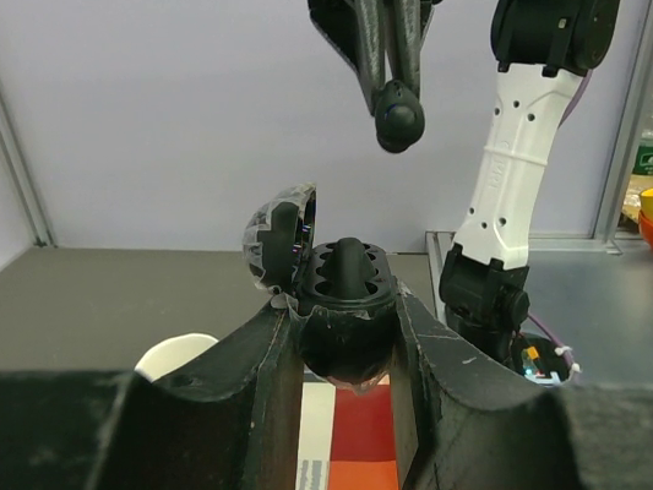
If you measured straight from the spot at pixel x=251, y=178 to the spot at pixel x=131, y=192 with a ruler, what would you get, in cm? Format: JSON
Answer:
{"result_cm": 22.8}
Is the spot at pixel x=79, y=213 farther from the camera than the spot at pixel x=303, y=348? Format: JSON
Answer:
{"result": true}
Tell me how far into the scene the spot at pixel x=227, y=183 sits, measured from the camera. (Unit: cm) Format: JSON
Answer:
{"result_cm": 84.6}
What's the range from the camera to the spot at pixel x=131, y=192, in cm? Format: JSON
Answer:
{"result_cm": 87.7}
